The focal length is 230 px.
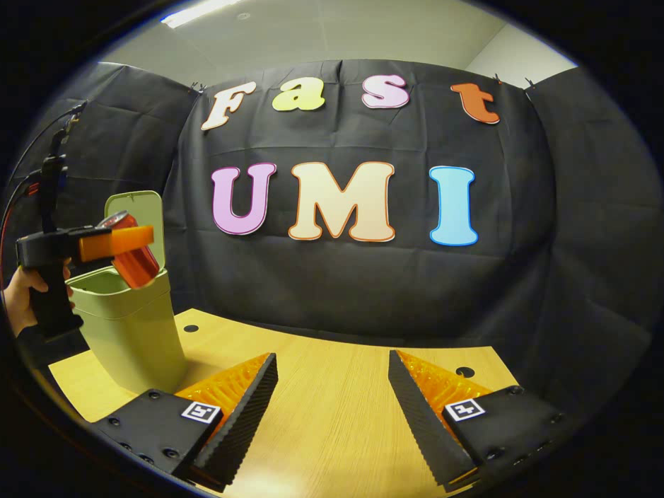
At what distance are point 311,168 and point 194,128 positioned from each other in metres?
0.76

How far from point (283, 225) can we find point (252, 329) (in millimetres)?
420

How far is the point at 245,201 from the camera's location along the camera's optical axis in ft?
2.73

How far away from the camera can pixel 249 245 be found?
2.751ft

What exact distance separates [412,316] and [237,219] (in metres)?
0.76

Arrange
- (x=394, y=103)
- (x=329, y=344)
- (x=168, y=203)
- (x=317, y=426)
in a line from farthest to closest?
(x=168, y=203) → (x=394, y=103) → (x=329, y=344) → (x=317, y=426)

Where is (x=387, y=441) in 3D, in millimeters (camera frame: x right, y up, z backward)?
(100, -370, -257)

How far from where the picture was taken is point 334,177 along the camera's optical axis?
30.43 inches

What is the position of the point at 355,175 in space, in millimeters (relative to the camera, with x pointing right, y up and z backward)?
(80, 286, -759)

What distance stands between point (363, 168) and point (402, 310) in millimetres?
571

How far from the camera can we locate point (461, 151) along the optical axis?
68.5 cm

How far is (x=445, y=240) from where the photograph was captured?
2.305 ft

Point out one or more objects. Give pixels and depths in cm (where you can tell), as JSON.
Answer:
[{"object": "wooden table", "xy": [335, 412], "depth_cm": 34.4}, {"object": "cable", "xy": [33, 175]}]

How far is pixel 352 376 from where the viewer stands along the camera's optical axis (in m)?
0.47

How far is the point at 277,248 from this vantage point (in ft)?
2.68

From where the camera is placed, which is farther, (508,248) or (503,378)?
(508,248)

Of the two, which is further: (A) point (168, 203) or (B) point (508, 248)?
(A) point (168, 203)

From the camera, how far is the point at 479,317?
706 mm
